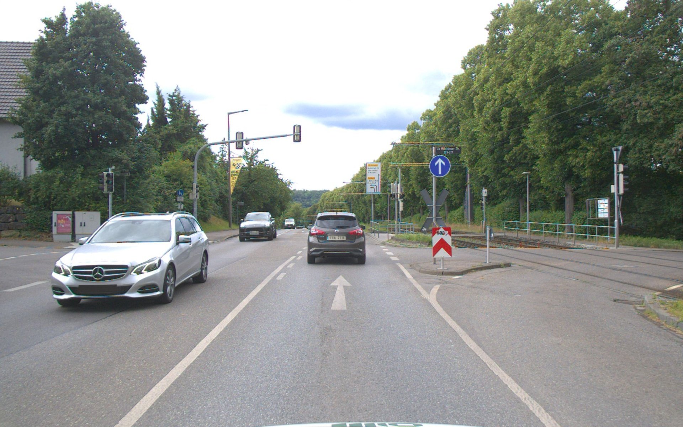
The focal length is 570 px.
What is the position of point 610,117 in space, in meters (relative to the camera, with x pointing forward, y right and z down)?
(30.57, 14.05, -4.67)

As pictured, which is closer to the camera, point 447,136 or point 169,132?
point 169,132

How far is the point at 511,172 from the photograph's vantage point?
1628 inches

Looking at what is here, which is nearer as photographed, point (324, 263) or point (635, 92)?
point (324, 263)

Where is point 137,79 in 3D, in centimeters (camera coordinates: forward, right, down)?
(3261, -1193, -709)

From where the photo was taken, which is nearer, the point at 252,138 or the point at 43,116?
the point at 43,116

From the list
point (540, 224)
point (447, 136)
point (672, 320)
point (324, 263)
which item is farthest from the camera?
point (447, 136)

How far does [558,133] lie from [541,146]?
4.03 ft

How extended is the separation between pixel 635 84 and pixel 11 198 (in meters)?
34.9

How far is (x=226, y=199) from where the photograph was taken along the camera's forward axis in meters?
64.3

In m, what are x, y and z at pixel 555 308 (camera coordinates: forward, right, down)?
(9.38, 3.41, 1.53)

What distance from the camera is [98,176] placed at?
2892 cm

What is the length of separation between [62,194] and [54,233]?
183 cm

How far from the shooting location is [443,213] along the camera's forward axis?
69.0 metres

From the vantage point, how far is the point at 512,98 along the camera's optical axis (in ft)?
135

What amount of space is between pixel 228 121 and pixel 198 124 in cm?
569

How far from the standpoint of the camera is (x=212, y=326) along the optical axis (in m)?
7.68

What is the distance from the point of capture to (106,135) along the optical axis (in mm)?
31112

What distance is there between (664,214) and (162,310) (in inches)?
1180

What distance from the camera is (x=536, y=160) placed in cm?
4103

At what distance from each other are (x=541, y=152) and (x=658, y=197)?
6971mm

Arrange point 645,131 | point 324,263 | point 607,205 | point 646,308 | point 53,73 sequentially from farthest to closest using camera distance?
1. point 645,131
2. point 607,205
3. point 53,73
4. point 324,263
5. point 646,308

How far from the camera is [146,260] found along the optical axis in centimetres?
970
